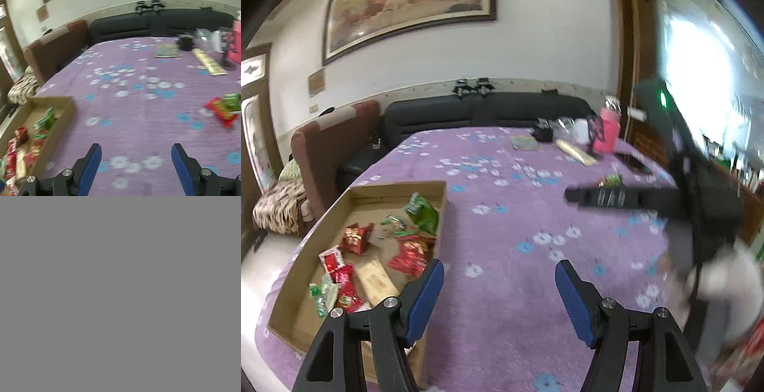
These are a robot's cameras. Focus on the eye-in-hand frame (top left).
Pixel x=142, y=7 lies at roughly 124.4 centimetres from the camera.
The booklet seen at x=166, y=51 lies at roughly 43.3 centimetres from the camera.
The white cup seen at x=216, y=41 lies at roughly 34.6 centimetres from the camera.
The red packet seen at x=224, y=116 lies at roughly 17.2 centimetres from the camera.
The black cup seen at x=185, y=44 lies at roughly 41.7 centimetres from the camera.
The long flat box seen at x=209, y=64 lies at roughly 30.4 centimetres from the camera.
